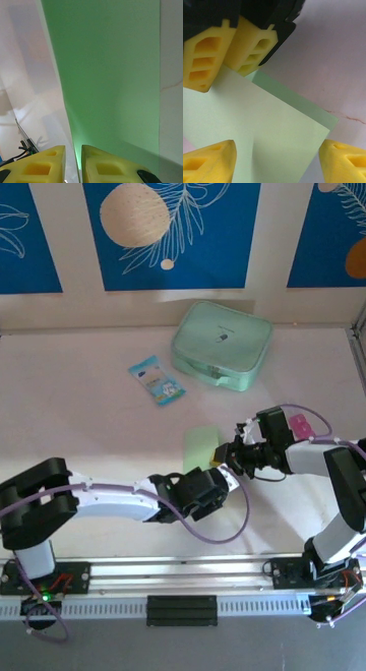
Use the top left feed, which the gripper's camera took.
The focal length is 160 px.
[INFO] delta to the paper at pixel (112,72) (gripper frame) (millimeters; use signs: + is left and up and forward): [-23, 43, 20]
